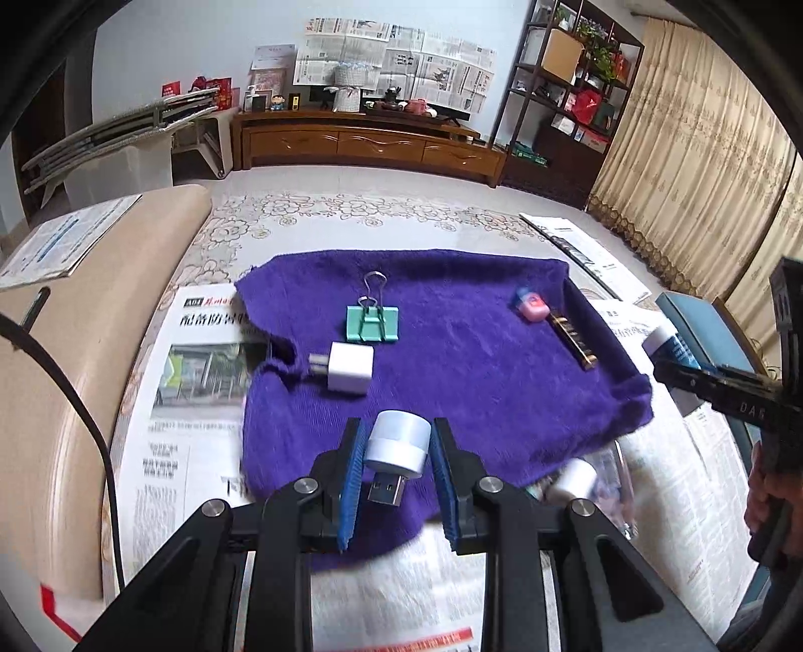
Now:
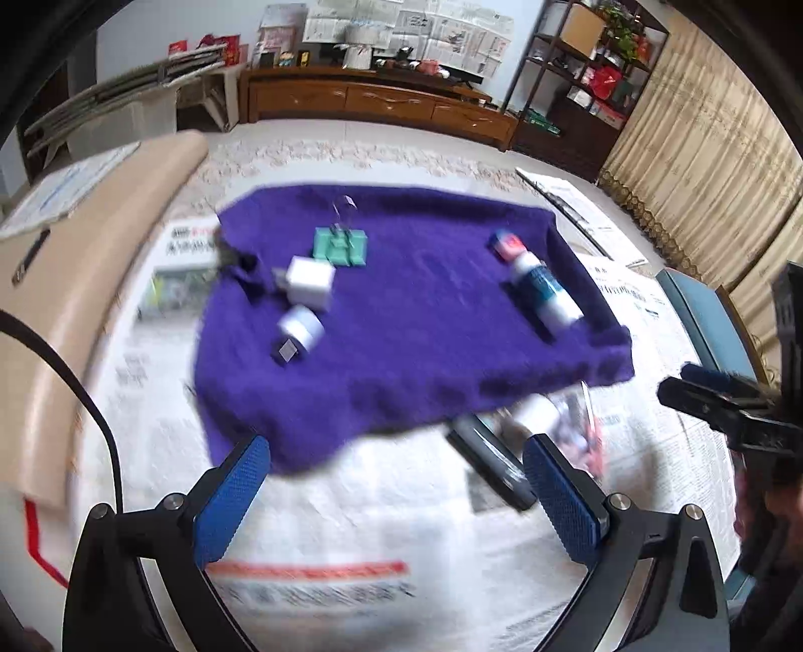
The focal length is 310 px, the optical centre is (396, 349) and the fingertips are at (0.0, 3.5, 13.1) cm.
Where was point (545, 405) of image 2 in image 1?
[584, 468]
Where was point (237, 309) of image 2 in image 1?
[279, 402]
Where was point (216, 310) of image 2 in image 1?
[259, 404]
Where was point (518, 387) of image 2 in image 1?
[559, 455]
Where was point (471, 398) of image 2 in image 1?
[520, 474]
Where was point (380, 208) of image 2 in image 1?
[401, 273]
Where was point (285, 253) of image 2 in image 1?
[318, 335]
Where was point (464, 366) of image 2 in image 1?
[508, 440]
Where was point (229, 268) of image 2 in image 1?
[264, 358]
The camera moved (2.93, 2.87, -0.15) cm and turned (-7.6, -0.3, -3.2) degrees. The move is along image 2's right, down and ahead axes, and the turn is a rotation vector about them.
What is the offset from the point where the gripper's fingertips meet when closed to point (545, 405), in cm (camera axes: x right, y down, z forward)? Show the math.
Same point in image 1: (584, 468)
Lens distortion: too large to triangulate
Depth ≈ 18.3 cm
Right of the camera ≈ 9.7 cm
Down from the camera ≈ 3.7 cm
Offset = (right, down, depth) − fingertips = (9.7, 3.7, 18.3) − (0.0, 3.5, 13.1) = (9.7, 0.2, 5.2) cm
Between the fingers? no
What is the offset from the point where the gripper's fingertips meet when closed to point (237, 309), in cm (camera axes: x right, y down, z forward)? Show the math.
Same point in image 1: (279, 402)
Lens distortion: too large to triangulate
Depth ≈ 16.8 cm
Right of the camera ≈ -9.6 cm
Down from the camera ≈ -2.4 cm
Offset = (right, down, depth) − fingertips = (-9.6, -2.4, 16.8) − (0.0, 3.5, 13.1) = (-9.6, -5.9, 3.7) cm
Between the fingers? no
